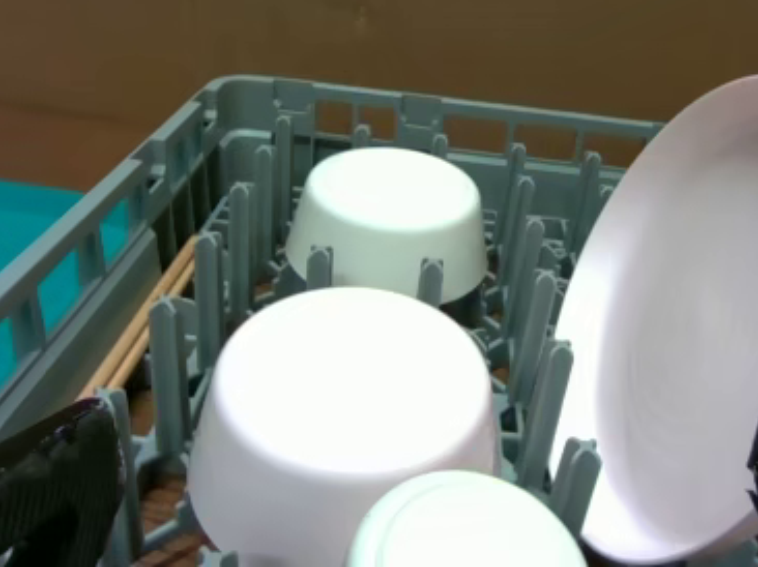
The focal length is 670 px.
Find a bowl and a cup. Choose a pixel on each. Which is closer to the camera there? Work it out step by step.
Bowl: pixel (390, 201), depth ≈ 35.7 cm
Cup: pixel (348, 404), depth ≈ 22.3 cm
Comparison: 22.3 < 35.7
Answer: cup
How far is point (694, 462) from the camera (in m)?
0.237
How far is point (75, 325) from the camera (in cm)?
29.0
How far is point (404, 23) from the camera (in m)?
0.574
